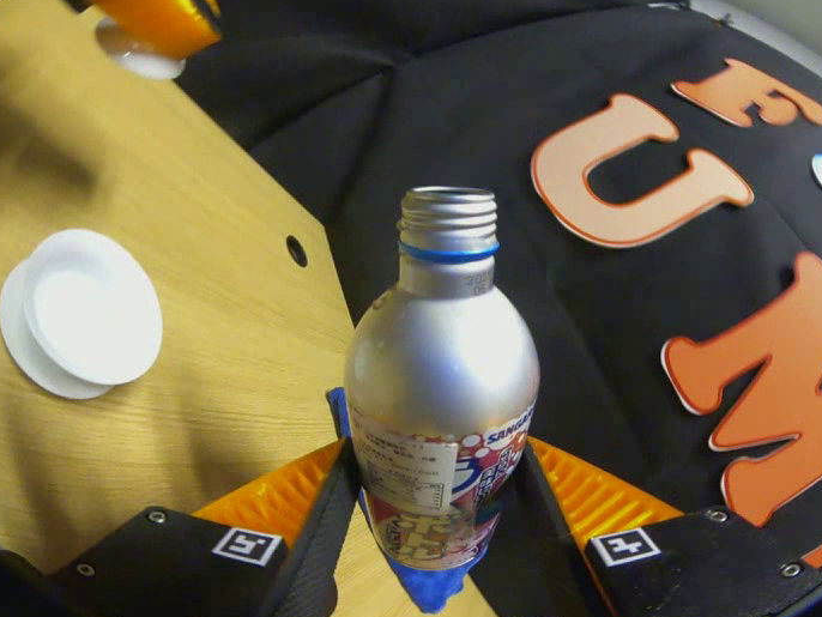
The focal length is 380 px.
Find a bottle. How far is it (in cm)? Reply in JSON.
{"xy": [445, 352], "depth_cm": 9.0}
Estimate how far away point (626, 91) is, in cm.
59.0
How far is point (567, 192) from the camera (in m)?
0.521
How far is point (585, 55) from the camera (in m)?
0.652
